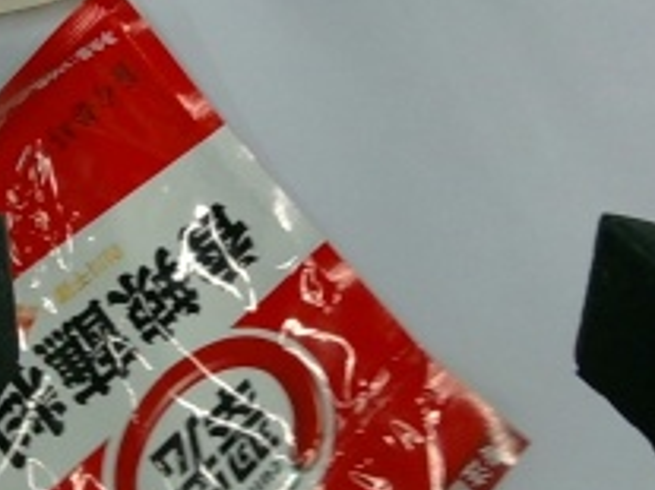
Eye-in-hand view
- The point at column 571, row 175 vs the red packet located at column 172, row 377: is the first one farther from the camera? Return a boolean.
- True
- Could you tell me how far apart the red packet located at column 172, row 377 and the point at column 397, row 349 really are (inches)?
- Approximately 3.3 inches.
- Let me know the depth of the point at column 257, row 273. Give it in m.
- Approximately 0.246 meters.
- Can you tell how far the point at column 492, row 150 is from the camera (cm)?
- Approximately 30.3 centimeters.
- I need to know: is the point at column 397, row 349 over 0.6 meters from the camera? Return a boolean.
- False
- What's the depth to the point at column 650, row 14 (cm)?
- Approximately 36.1 centimeters.
